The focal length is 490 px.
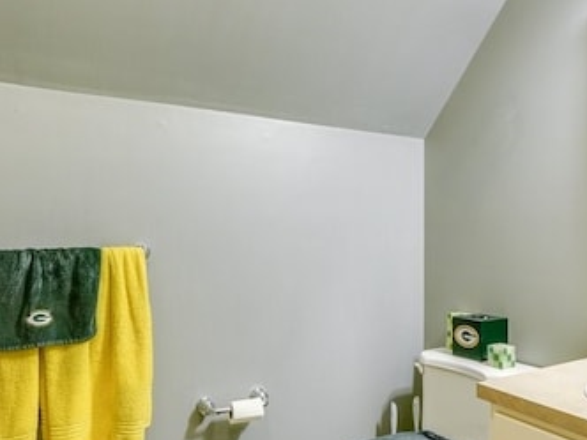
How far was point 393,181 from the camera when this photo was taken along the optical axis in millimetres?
2144

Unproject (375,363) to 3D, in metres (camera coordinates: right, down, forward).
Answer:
(0.36, 0.62, 2.07)

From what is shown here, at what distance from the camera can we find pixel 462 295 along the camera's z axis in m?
1.95

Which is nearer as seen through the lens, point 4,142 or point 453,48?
point 4,142

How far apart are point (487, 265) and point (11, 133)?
1.66 metres

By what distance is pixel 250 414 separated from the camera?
1.71 m

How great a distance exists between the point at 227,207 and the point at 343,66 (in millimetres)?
675

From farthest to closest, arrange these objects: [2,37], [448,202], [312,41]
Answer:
[448,202]
[312,41]
[2,37]

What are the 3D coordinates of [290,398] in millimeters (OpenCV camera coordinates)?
(-3, 702, 1893)

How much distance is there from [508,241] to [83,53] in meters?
1.54

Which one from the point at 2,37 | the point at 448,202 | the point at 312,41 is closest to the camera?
the point at 2,37

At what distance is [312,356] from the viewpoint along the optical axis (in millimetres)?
1941

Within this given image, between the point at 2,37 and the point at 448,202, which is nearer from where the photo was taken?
the point at 2,37

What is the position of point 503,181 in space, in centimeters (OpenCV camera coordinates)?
(79, -14, 179)

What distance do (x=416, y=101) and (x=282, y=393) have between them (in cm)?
130

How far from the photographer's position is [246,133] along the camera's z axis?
72.7 inches

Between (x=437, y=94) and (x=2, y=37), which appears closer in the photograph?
(x=2, y=37)

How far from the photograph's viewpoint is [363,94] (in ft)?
6.38

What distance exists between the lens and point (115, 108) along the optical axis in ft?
5.47

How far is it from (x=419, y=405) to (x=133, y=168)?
1507 millimetres

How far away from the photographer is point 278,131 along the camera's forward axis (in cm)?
190

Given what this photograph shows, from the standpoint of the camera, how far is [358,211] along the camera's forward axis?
2.05 m

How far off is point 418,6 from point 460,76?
15.6 inches
